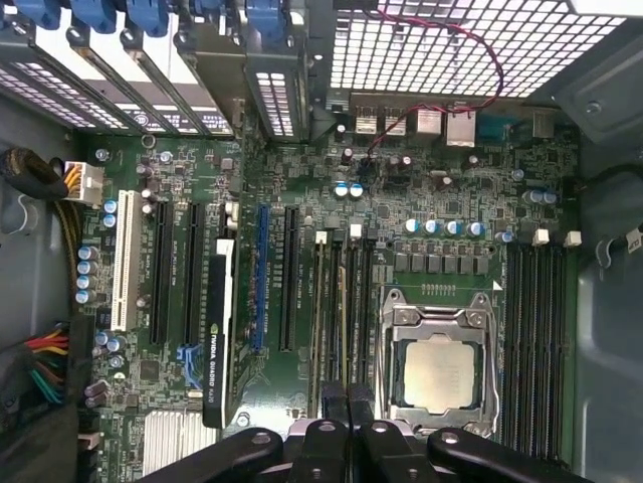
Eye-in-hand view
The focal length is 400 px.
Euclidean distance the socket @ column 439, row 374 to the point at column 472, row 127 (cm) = 15.1
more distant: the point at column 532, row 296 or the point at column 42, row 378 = point at column 532, row 296
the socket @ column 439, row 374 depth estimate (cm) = 24.8
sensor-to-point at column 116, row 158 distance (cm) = 25.8
